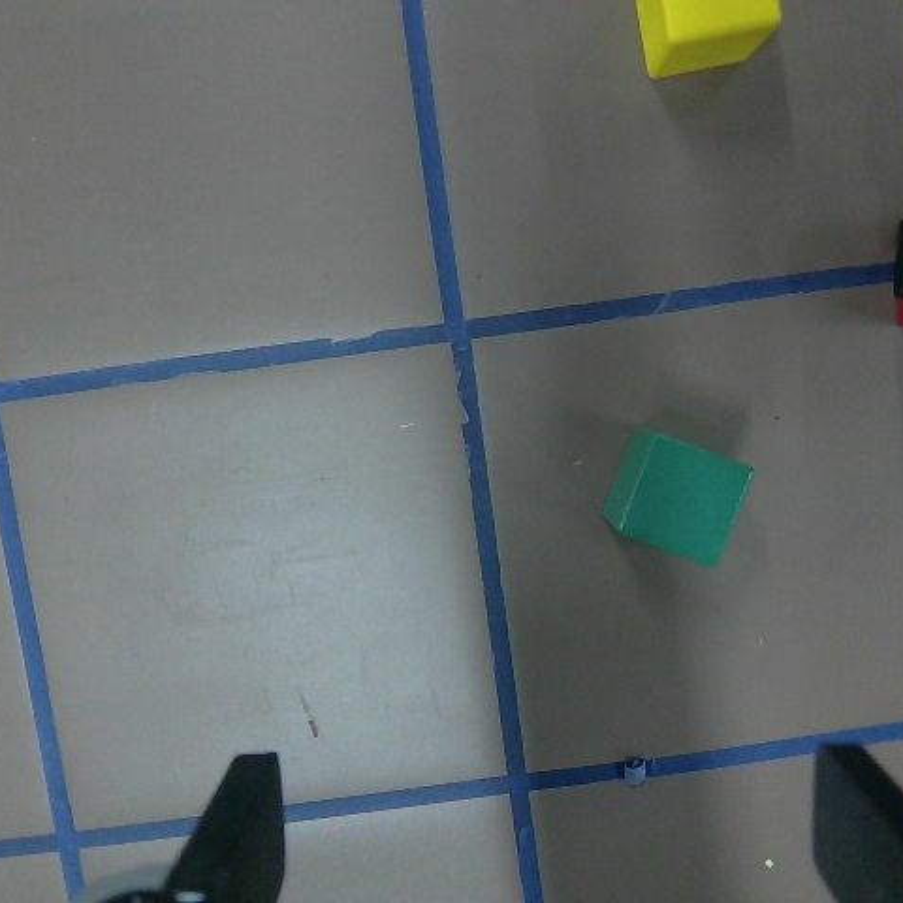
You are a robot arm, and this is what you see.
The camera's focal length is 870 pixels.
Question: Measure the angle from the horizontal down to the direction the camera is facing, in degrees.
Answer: 84

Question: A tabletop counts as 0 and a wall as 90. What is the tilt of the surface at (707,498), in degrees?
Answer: 4

